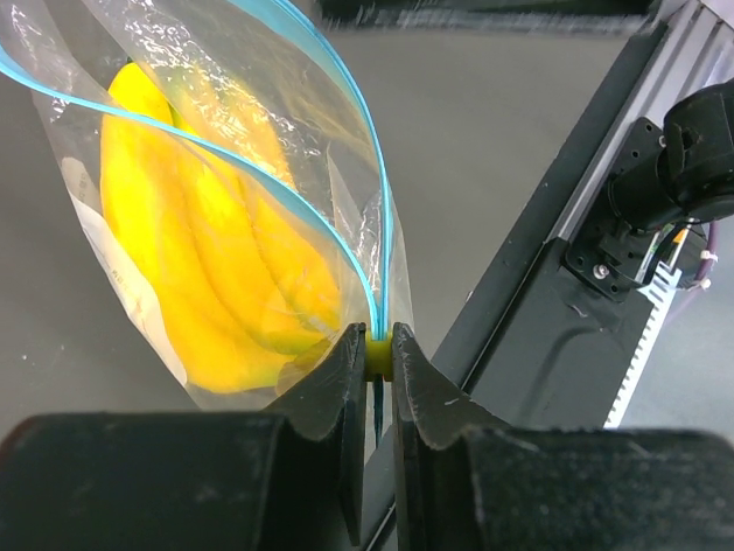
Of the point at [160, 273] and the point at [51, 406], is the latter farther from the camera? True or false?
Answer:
True
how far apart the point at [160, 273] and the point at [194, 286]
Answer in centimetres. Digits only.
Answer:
1.6
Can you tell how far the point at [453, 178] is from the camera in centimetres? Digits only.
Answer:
39.7
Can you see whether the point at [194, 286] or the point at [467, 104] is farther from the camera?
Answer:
point at [467, 104]
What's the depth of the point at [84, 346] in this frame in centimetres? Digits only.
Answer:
29.9
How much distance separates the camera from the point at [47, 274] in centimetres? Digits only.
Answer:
30.3
